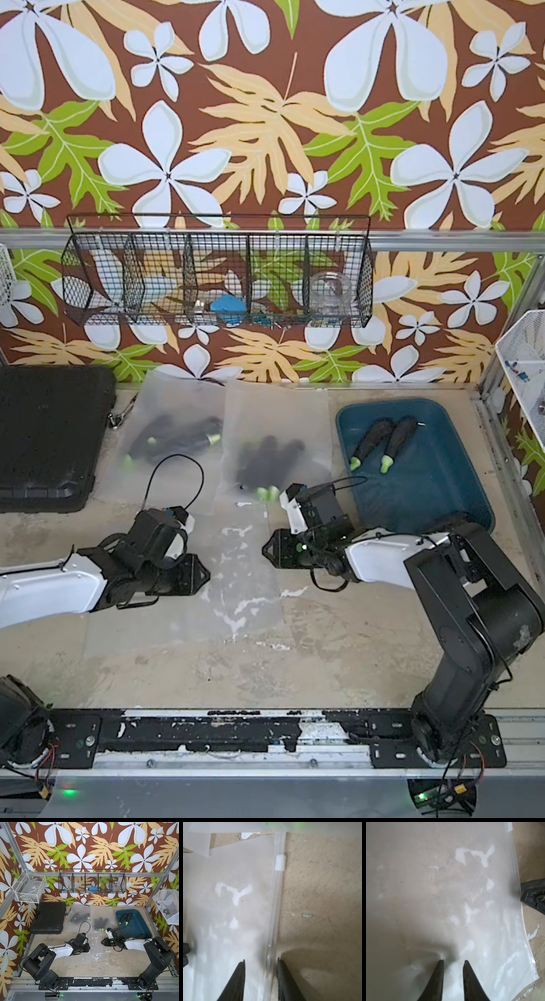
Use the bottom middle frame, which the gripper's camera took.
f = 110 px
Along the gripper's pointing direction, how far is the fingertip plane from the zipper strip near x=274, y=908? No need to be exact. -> 3 cm
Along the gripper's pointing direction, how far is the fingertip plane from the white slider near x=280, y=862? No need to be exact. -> 4 cm
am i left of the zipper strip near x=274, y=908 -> yes
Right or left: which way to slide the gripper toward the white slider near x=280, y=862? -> right
